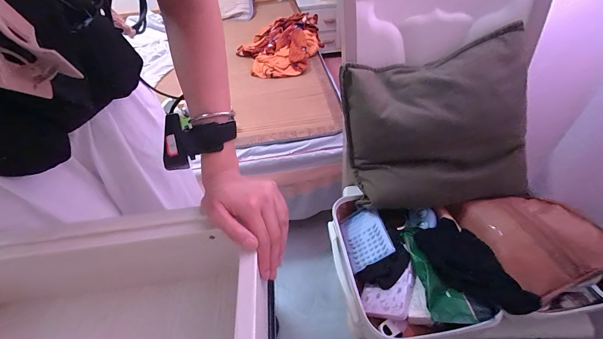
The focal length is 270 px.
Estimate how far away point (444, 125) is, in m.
0.493
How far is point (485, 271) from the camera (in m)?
0.467
